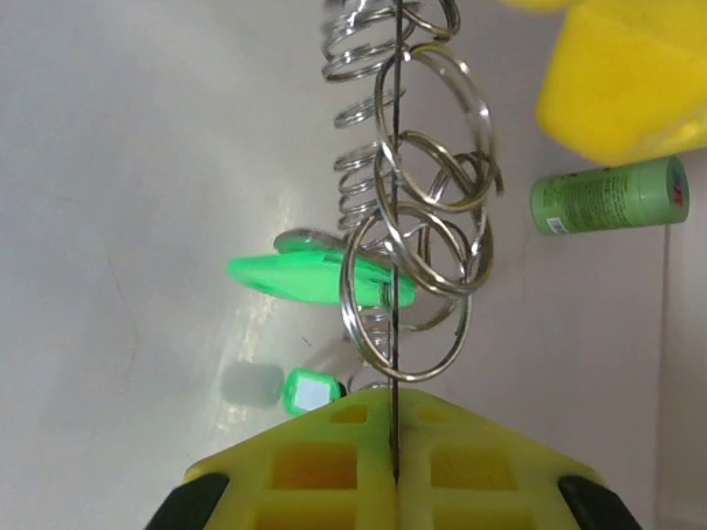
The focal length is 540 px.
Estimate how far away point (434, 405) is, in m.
0.084
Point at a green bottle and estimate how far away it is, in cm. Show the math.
Position in the image: (644, 194)
Edges: (531, 210), (686, 188)
Span in the image = sqrt((686 - 531)**2 + (210 - 188)**2) = 157 px
Physical span ~ 11.3 cm
Distance = focal length * physical span / span in the image = 540 * 11.3 / 157 = 38.9 cm
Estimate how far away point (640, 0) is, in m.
0.080
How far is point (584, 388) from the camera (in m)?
0.474
